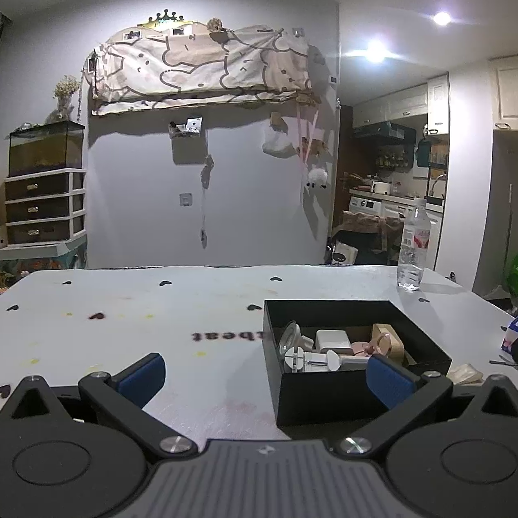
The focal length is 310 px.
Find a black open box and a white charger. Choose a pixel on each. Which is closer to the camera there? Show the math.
Black open box: pixel (352, 390), depth: about 28.5 cm
White charger: pixel (333, 340), depth: about 40.7 cm
Compare the depths: 28.5 < 40.7
Closer to the camera: black open box
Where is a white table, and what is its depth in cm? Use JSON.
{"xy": [102, 313], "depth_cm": 49.5}
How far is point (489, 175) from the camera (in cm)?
141.6
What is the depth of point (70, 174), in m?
0.94
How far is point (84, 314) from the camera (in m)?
0.49
